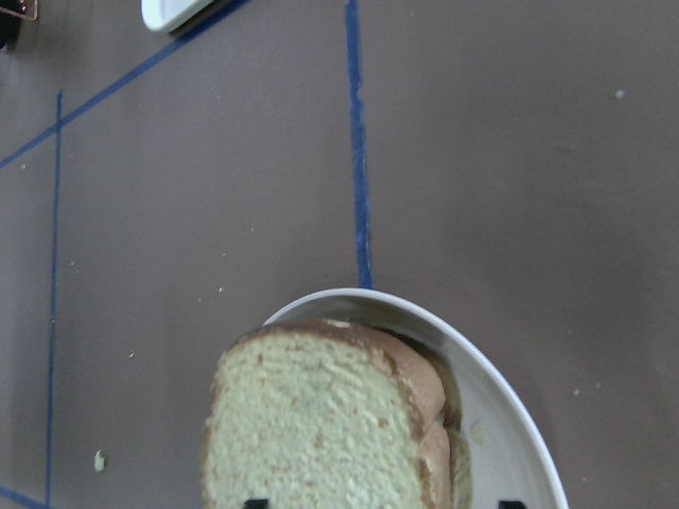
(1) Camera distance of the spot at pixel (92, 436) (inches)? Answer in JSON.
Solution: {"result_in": 17.4}
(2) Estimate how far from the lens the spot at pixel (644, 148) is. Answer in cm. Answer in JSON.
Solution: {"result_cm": 18.9}
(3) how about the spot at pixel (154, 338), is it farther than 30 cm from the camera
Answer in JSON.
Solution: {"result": true}
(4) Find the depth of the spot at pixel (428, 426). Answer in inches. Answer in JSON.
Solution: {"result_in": 7.7}
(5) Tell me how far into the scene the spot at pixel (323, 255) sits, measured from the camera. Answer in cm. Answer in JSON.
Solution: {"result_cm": 28.7}
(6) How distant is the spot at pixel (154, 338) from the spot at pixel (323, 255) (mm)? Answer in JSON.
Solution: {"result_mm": 185}
